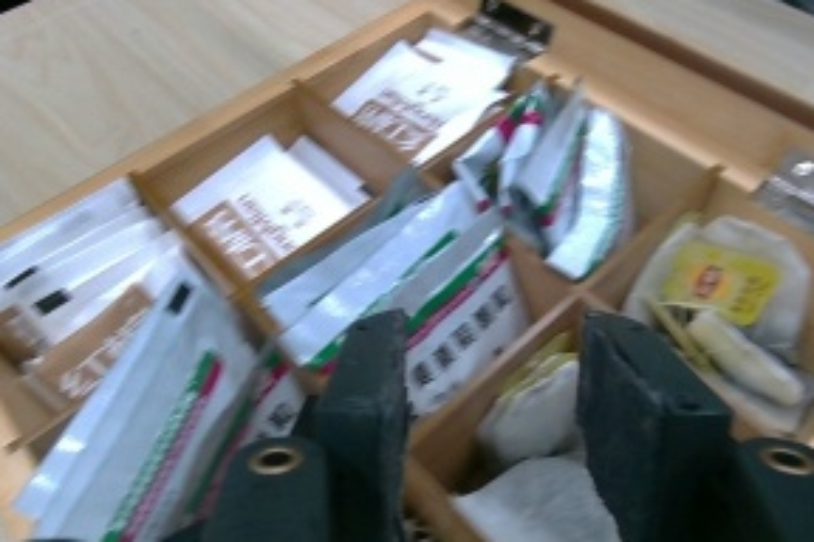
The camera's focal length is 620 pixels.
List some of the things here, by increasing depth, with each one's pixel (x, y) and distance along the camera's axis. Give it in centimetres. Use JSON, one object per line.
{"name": "white tea bag", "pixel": [275, 399], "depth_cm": 16.5}
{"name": "white tea bag", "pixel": [464, 306], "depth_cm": 17.7}
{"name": "white tea bag", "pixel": [532, 422], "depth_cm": 17.9}
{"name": "white tea bag", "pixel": [546, 184], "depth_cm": 18.2}
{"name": "white tea bag", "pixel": [603, 218], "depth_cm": 18.7}
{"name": "yellow tea bag", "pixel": [739, 286], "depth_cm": 19.9}
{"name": "white tea bag", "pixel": [346, 182], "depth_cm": 23.5}

